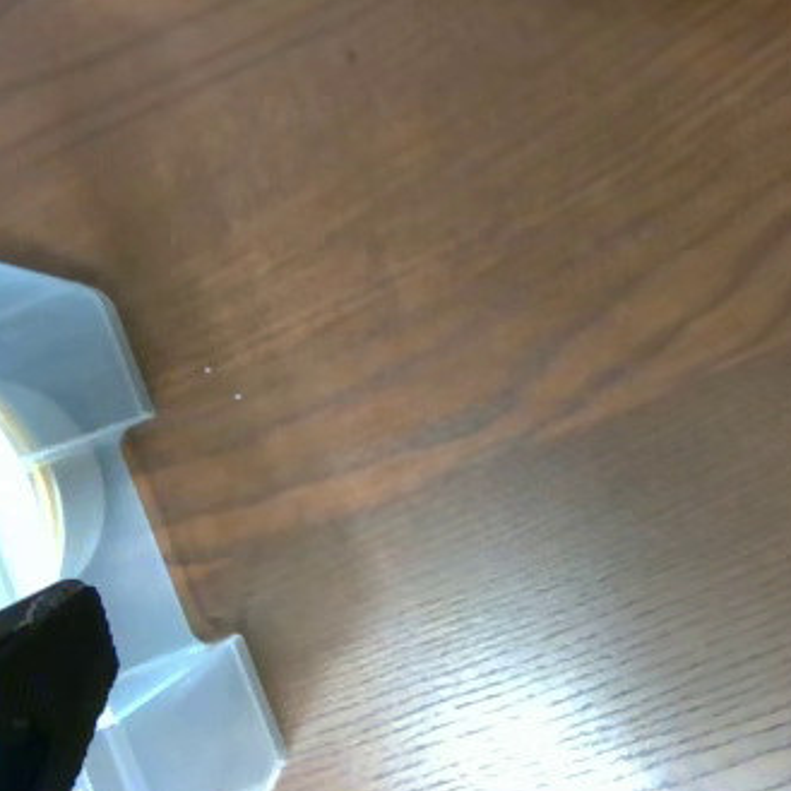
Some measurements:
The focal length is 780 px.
- If the gripper moves 0.3 meters in the direction it points, is it still short of the container at <193, 758>, or not? Answer in JSON.
- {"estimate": false}
- Where is the container at <193, 758> left-right relative to the gripper fingers, and how far in m? Answer in JSON. Positive means left.
- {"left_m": 0.124}
